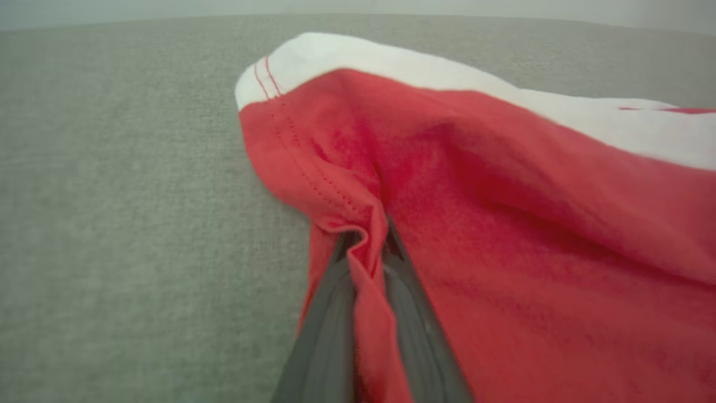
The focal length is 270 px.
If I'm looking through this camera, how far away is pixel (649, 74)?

Looks like 0.190m.

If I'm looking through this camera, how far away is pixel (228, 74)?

0.135m or so.

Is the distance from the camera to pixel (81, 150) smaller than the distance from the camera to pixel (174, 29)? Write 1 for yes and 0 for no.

1

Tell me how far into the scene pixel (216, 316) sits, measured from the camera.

Pixel (216, 316) sits about 0.080m away.

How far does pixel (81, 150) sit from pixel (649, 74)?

Just about 0.345m.

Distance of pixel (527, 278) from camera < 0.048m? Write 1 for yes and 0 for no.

0

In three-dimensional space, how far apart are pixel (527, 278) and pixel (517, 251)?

Close to 0.010m.

